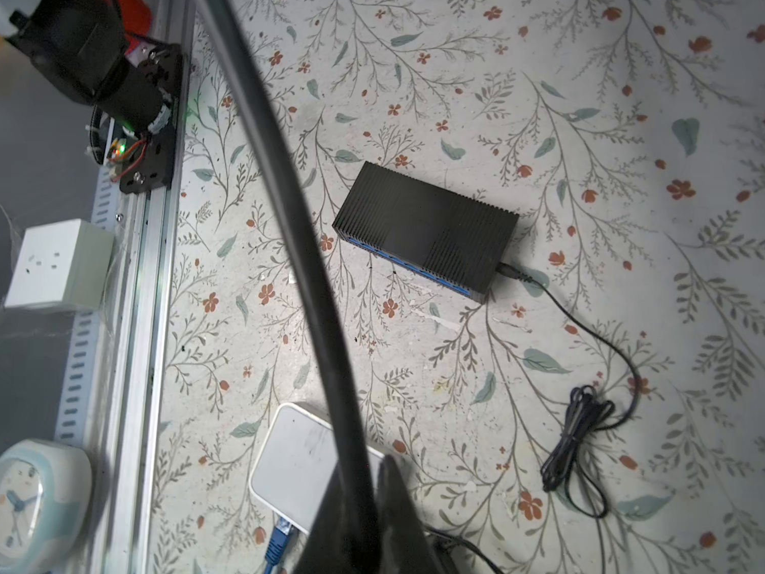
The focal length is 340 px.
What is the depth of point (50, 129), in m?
0.506
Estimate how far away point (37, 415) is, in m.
0.368
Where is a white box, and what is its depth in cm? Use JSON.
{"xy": [65, 251], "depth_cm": 36.2}
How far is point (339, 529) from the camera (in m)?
0.067
